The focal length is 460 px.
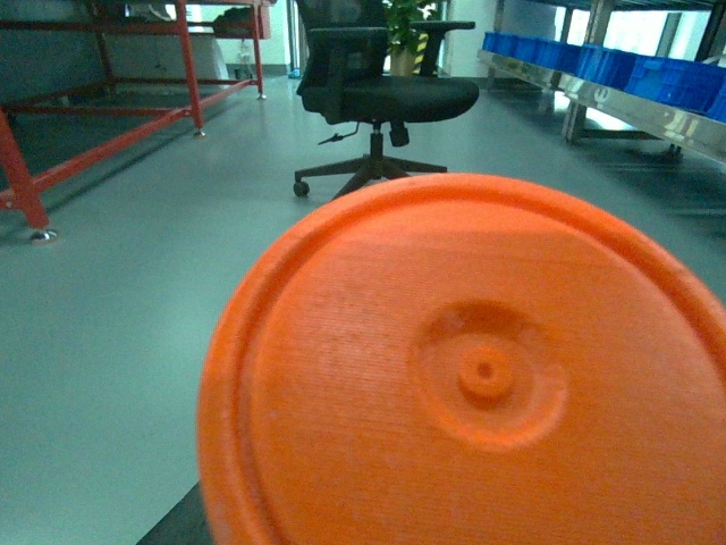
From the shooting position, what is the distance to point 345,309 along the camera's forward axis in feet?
0.270

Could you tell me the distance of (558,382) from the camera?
76 mm

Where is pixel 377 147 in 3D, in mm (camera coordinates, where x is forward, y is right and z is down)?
(1724, 18, -516)

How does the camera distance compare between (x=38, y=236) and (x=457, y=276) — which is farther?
(x=38, y=236)

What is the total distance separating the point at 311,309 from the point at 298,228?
0.016 m

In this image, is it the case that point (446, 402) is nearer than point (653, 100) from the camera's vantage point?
Yes

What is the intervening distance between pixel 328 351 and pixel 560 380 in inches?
1.55

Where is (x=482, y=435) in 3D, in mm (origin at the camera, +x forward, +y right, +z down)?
(72, 17, 24)

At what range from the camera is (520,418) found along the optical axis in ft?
0.241

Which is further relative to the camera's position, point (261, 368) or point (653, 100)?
point (653, 100)

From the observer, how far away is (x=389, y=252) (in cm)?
8.6

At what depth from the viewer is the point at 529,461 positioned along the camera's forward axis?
0.071m

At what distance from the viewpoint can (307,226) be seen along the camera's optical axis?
8.8 centimetres

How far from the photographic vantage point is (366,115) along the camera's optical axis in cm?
141.4

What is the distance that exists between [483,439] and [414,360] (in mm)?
16

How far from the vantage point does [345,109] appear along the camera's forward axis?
4.697 ft

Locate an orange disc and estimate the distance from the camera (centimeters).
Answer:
(477,376), 7.4 centimeters

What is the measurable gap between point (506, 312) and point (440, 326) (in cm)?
1.2
